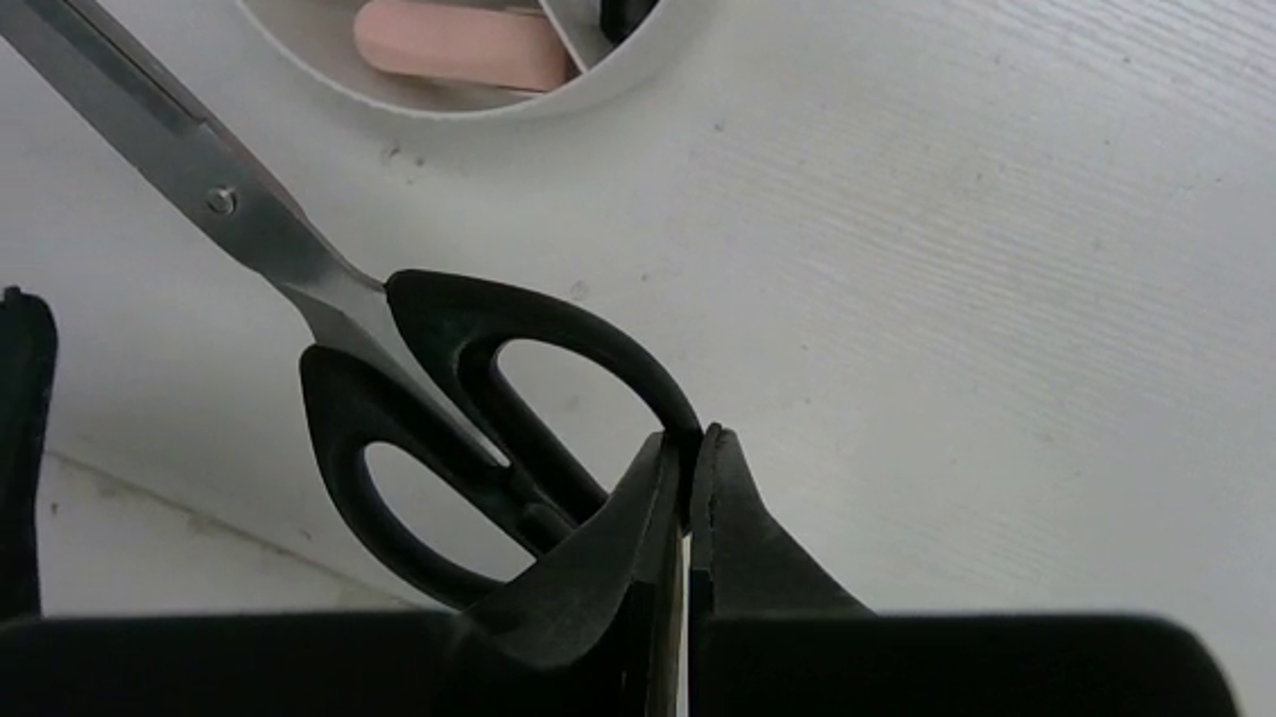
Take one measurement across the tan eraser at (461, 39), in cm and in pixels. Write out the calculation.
Actual span ≈ 2.1 cm
Endpoints: (457, 79), (466, 7)
Span in pixels = √((466 − 457)² + (79 − 7)²) = 73 px
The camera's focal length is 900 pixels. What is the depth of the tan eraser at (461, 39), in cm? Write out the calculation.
Distance from the camera = focal length × actual span / span in pixels = 900 × 2.1 / 73 = 25.9 cm
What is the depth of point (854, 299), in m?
0.340
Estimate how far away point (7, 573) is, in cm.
17.6
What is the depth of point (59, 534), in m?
0.395
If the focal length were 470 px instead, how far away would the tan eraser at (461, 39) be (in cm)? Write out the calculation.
Distance from the camera = focal length × actual span / span in pixels = 470 × 2.1 / 73 = 13.5 cm
